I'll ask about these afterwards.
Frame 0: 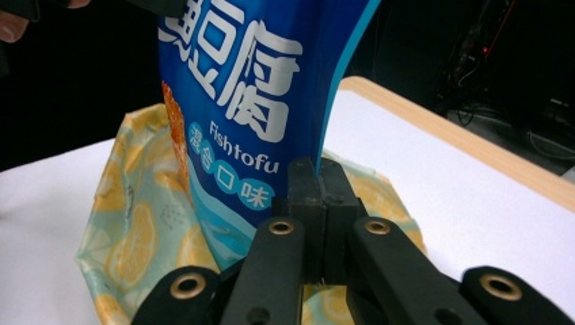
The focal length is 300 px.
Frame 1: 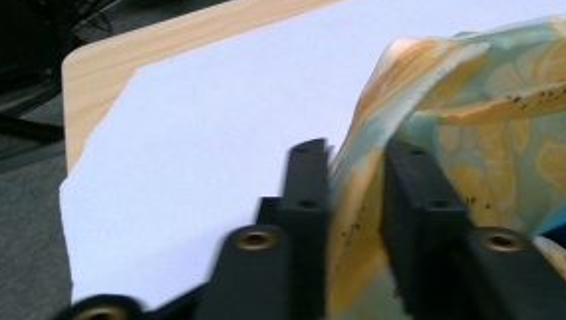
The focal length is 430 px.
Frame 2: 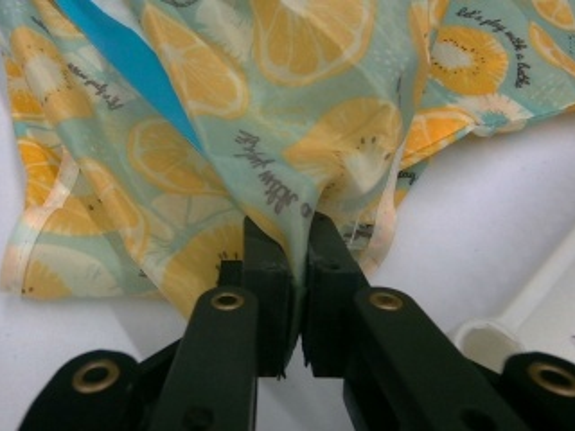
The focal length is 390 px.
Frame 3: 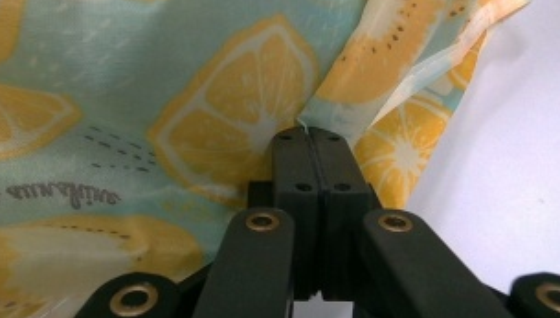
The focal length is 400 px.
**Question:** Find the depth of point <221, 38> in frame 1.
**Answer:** 414 millimeters

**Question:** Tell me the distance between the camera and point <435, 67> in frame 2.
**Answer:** 164 millimeters

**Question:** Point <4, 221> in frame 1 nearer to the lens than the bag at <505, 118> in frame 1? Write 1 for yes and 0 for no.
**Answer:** 0

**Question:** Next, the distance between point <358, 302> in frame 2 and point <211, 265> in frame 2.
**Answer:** 43 millimeters

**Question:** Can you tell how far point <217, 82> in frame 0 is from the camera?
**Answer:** 122 millimeters

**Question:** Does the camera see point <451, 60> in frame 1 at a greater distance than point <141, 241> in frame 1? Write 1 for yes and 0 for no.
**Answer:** 0

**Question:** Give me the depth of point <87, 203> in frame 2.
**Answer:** 109 millimeters

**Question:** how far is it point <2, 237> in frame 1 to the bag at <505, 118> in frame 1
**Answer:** 1254 millimeters

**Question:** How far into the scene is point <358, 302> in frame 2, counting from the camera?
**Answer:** 72 millimeters

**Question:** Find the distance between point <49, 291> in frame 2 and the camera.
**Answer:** 112 millimeters

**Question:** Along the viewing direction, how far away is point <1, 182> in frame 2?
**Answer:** 133 millimeters

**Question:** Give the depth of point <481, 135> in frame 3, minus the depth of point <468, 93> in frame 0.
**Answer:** -1594 millimeters

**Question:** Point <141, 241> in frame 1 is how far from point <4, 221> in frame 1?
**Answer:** 1075 millimeters

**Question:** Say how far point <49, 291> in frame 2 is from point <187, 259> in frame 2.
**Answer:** 49 millimeters

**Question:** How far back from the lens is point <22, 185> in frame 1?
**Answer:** 1218 millimeters

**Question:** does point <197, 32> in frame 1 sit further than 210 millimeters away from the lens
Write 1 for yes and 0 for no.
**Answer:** 1

